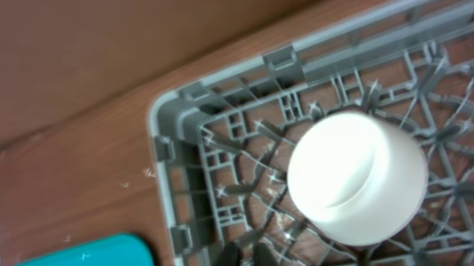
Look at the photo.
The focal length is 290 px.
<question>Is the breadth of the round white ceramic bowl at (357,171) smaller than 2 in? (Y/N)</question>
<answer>N</answer>
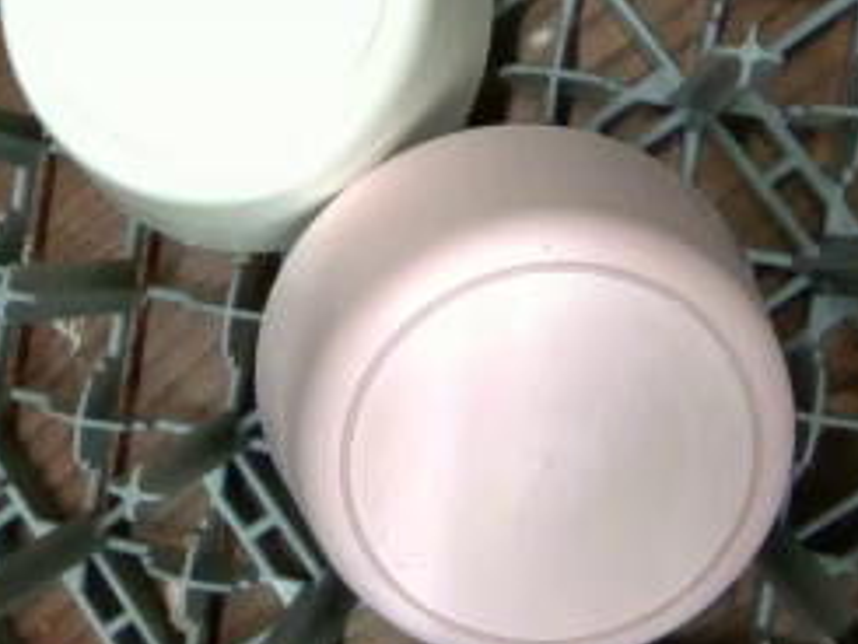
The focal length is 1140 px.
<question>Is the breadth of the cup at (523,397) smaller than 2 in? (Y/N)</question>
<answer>N</answer>
